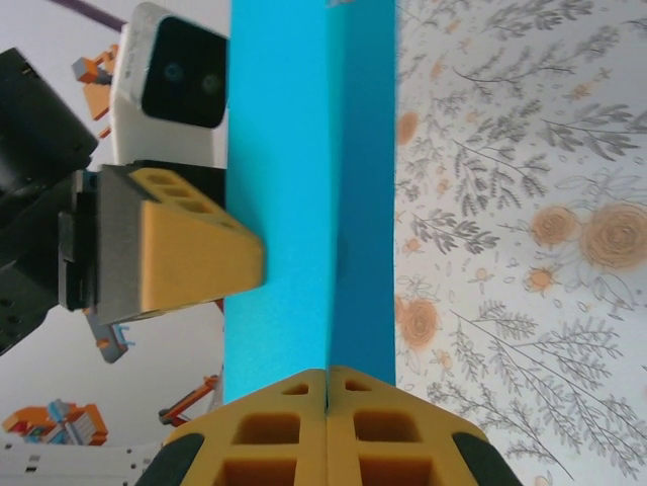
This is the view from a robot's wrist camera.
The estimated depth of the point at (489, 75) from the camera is 36 cm.
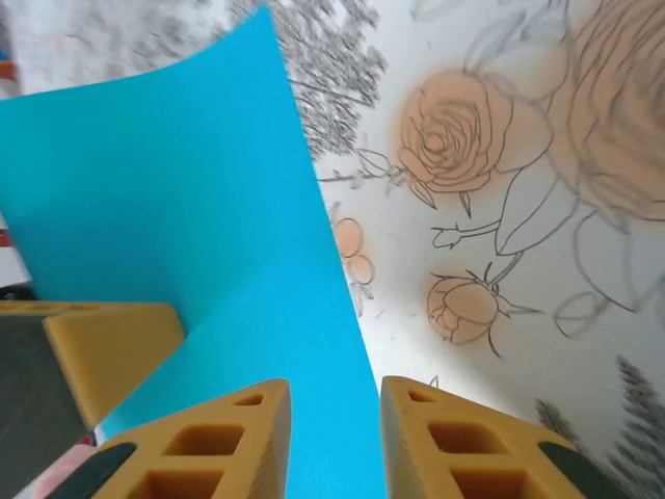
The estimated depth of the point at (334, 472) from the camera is 13 cm.
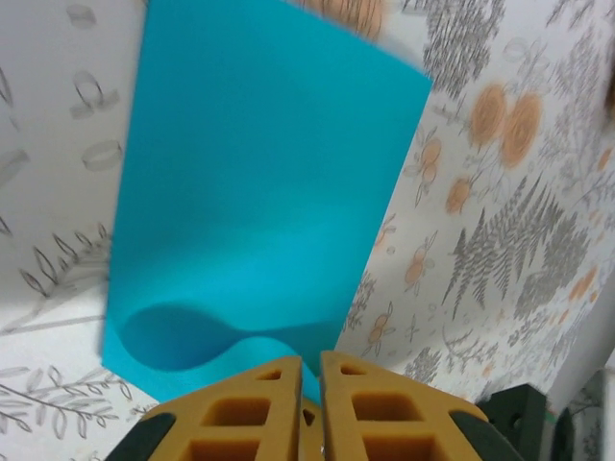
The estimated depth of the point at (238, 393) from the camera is 7 cm.
